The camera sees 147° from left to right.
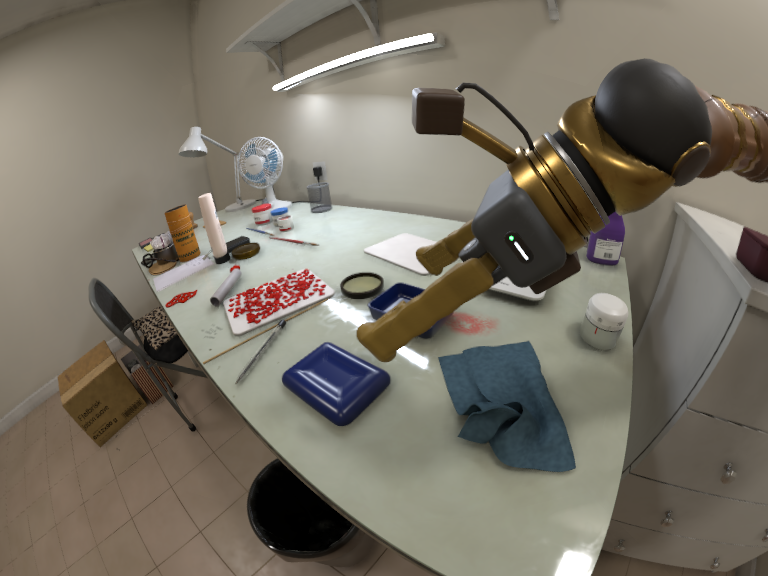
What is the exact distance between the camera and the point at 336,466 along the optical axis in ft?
0.804

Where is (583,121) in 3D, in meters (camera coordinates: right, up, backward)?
(0.101, 0.084, -0.111)

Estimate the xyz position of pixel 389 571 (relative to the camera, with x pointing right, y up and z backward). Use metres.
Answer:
(0.016, -0.823, -0.588)

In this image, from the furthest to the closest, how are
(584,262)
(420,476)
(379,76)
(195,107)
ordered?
1. (195,107)
2. (379,76)
3. (584,262)
4. (420,476)

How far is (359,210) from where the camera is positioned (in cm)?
100.2

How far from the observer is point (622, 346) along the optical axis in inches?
12.78

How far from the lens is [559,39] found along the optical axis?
0.434 meters

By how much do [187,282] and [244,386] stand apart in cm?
45.5

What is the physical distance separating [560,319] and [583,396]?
15.2 cm

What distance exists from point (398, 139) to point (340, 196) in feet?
1.198

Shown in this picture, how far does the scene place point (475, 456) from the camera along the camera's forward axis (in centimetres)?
24.0

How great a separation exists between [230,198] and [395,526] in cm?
207.6

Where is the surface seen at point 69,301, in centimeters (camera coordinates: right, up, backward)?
(-212.8, -9.1, -120.8)

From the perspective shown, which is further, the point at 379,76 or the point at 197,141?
the point at 197,141

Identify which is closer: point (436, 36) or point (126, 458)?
point (436, 36)

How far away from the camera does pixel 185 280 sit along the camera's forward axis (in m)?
0.651

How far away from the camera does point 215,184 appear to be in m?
1.869

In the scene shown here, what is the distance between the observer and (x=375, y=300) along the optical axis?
450 millimetres

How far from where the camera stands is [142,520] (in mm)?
623

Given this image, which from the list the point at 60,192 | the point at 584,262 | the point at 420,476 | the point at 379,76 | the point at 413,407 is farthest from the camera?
the point at 60,192

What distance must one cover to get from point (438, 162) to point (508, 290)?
0.519 meters

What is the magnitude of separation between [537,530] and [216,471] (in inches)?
46.62

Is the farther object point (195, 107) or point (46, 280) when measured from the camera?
point (195, 107)
